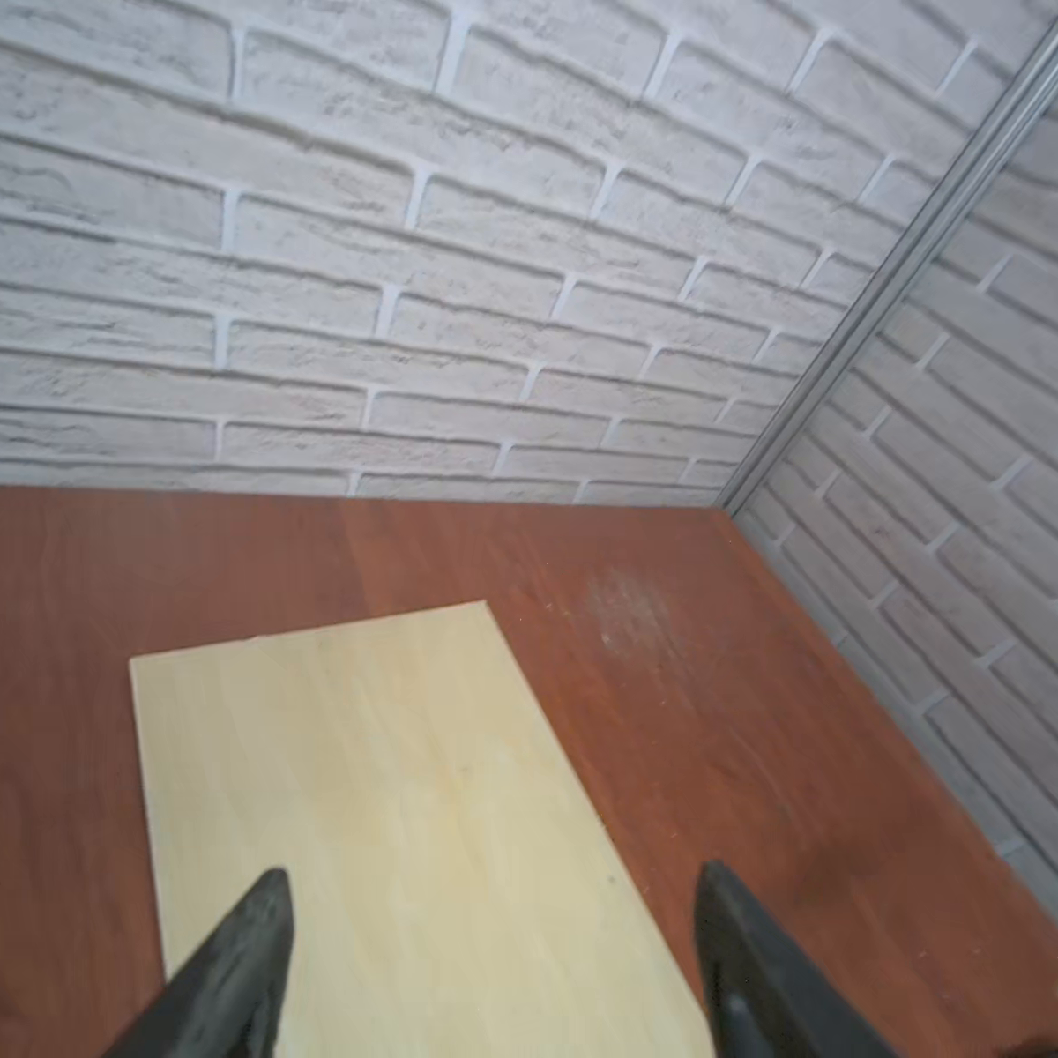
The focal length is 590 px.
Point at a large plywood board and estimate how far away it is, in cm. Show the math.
Pixel: (356, 755)
Endpoints: (155, 880), (603, 827)
Size in the image = √((603 − 155)² + (880 − 827)²) = 451 px
True size ≈ 30.7 cm
Depth = focal length × true size ÷ size in the image = 590 × 30.7 ÷ 451 = 40.2 cm
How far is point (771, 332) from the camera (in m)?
0.732
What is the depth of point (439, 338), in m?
0.571
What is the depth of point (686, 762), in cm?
54.4
